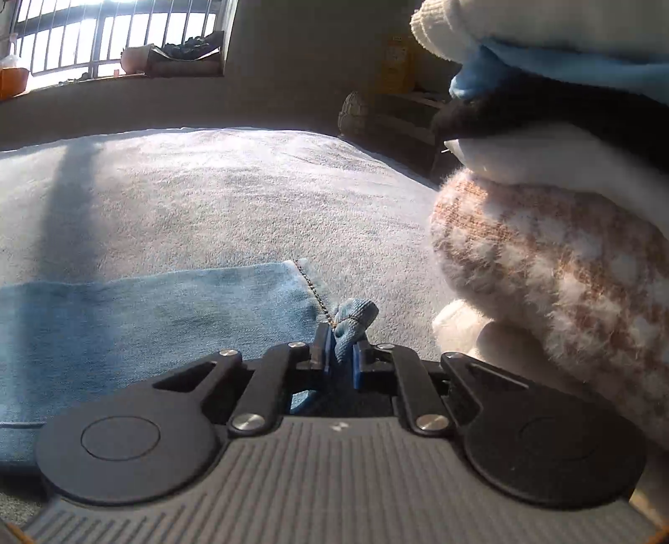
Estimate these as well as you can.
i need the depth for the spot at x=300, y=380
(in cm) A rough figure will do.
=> Approx. 9 centimetres.
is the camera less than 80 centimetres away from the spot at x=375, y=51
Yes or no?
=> No.
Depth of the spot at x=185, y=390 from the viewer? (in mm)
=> Approx. 68 millimetres.
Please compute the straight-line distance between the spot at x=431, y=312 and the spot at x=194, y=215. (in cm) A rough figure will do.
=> Approx. 19 centimetres.
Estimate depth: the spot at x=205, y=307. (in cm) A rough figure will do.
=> Approx. 14 centimetres.
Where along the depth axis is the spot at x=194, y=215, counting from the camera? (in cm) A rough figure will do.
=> Approx. 23 centimetres.
